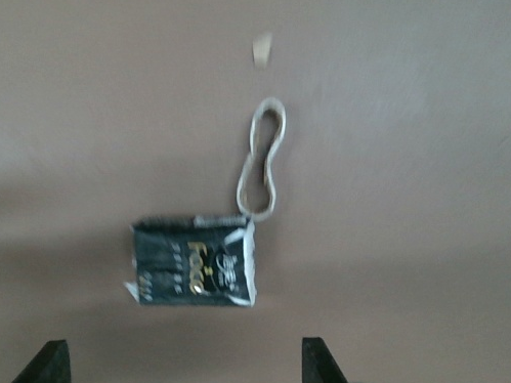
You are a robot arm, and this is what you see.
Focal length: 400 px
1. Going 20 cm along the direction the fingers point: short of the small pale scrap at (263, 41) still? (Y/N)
N.
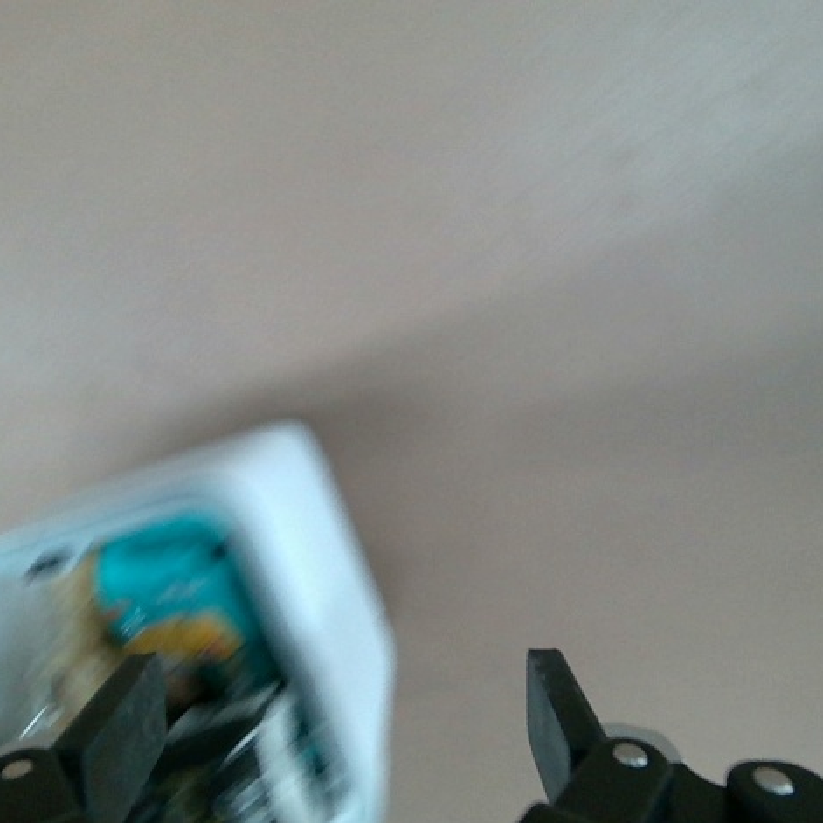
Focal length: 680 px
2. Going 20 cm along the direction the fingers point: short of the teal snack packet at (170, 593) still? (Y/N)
N.
